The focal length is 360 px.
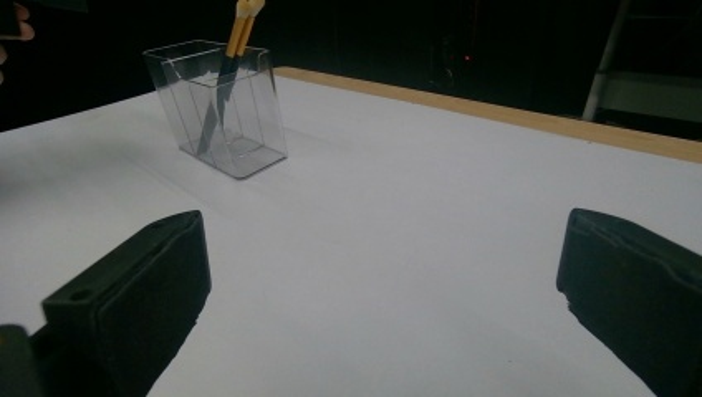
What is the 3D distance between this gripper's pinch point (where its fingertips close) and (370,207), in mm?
165

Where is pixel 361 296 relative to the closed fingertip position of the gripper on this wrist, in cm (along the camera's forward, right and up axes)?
(9.3, -0.2, -5.0)

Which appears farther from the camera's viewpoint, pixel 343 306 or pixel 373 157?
pixel 373 157

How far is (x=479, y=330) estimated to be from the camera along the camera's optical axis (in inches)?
7.16

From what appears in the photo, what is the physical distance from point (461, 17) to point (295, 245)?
1875mm

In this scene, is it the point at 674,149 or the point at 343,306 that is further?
the point at 674,149

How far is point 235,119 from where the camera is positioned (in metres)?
0.30

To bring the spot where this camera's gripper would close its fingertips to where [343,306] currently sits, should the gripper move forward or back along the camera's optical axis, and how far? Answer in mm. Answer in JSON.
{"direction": "forward", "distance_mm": 88}

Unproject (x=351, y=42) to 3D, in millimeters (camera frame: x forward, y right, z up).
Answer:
(1458, 5, 635)

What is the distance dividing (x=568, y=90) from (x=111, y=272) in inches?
68.37

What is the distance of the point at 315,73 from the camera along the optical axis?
66.8cm

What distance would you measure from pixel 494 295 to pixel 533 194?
0.12m

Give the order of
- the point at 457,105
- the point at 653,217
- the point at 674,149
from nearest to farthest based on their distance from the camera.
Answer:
the point at 653,217, the point at 674,149, the point at 457,105

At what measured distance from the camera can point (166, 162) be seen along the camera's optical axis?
0.37 metres

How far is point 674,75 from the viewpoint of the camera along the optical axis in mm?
1263

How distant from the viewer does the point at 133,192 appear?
321 mm

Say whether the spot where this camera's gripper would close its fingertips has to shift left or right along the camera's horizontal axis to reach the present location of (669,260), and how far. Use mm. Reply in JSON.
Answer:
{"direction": "right", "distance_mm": 42}

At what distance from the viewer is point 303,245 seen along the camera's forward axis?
0.25 metres

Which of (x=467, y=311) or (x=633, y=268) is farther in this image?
(x=467, y=311)

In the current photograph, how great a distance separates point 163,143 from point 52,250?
0.18 meters

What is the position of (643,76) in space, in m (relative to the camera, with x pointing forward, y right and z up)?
(1.307, 1.071, 0.445)

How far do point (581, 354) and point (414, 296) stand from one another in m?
0.08

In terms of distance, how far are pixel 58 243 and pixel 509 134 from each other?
1.324 feet

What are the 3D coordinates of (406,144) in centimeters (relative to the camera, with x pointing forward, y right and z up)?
(36.3, 5.6, 5.4)

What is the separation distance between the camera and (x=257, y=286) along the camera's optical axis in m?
0.22

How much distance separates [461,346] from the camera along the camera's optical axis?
0.17m

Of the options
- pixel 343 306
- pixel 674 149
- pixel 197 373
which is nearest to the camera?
pixel 197 373
